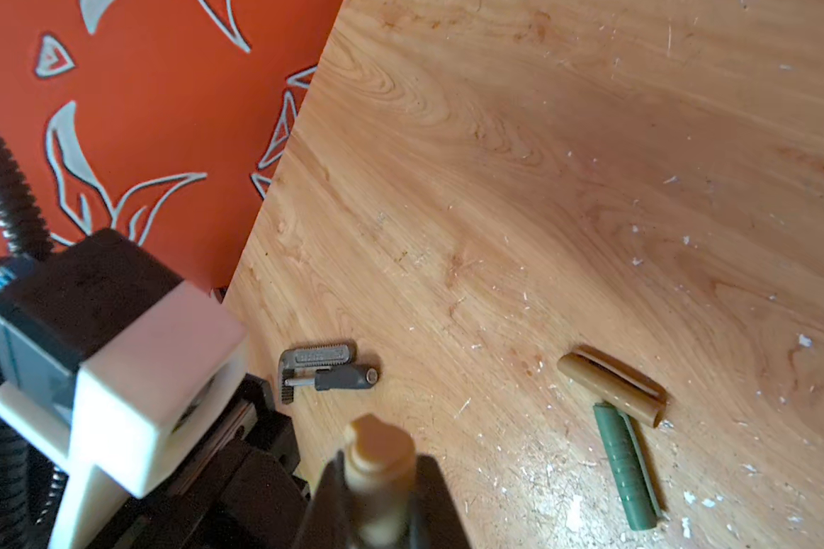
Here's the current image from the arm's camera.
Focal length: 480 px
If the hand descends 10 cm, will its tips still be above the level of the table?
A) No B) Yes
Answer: B
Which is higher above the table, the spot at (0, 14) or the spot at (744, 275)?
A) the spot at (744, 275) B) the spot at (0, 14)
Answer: B
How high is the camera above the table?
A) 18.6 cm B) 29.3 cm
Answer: B
